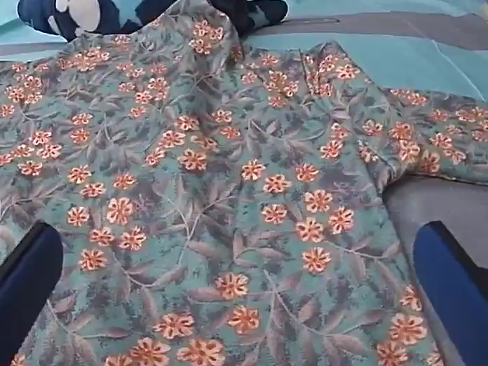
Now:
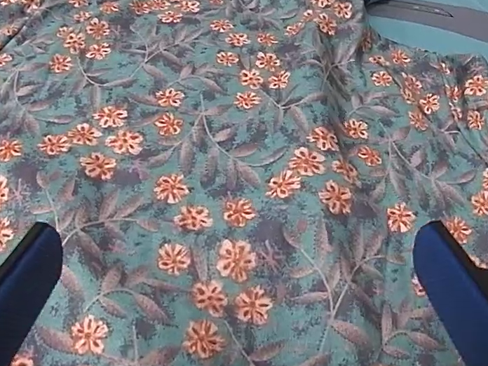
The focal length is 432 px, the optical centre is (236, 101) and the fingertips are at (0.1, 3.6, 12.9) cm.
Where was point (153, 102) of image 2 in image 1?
[69, 124]
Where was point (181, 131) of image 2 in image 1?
[88, 138]
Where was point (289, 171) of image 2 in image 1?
[158, 147]
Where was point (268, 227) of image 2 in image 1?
[141, 186]
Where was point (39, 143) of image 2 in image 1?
out of view
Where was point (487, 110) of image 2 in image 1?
[335, 79]
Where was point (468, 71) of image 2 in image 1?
[322, 55]
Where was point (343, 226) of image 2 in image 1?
[198, 178]
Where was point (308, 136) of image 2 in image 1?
[173, 123]
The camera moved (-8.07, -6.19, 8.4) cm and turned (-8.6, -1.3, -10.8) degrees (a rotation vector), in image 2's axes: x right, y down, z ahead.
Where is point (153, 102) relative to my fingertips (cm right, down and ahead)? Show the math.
Same point in image 1: (69, 124)
Lens distortion: small
Corrected for the turn = (69, 124) rotated by (8.6, 1.3, 10.8) degrees = (83, 29)
Parallax in y = 29 - 102 = -73 px
Pixels from centre = 29 - 101 = -72 px
Depth = (focal length · move down - pixels from centre · move ahead) / parallax = (432 · (-6.19) - (-72) · 8.4) / (-73) = (-2674.08 - (-604.8)) / (-73) = -2069.28 / (-73) = 28.3 cm
Right of the camera = (x - centre x) · depth / focal length = (153 - 236) · 28.3 / 432 = -5.4 cm
Down from the camera = (y - centre y) · depth / focal length = (102 - 101) · 28.3 / 432 = 0.1 cm
From the fingertips = (right, down, depth) - fingertips = (-5.4, 0.1, 28.3) - (0.1, 3.6, 12.9) = (-5.5, -3.5, 15.4) cm
If I closed now, would that point be between the fingertips? no
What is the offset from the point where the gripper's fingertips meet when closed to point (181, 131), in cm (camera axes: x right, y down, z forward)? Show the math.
Same point in image 1: (88, 138)
Lens distortion: small
Corrected for the turn = (88, 138) rotated by (8.6, 1.3, 10.8) degrees = (100, 46)
Parallax in y = 46 - 131 = -85 px
Pixels from centre = 46 - 101 = -55 px
Depth = (focal length · move down - pixels from centre · move ahead) / parallax = (432 · (-6.19) - (-55) · 8.4) / (-85) = (-2674.08 - (-462)) / (-85) = -2212.08 / (-85) = 26.0 cm
Right of the camera = (x - centre x) · depth / focal length = (181 - 236) · 26.0 / 432 = -3.3 cm
Down from the camera = (y - centre y) · depth / focal length = (131 - 101) · 26.0 / 432 = 1.8 cm
From the fingertips = (right, down, depth) - fingertips = (-3.3, 1.8, 26.0) - (0.1, 3.6, 12.9) = (-3.4, -1.8, 13.1) cm
If I closed now, would that point be between the fingertips? no
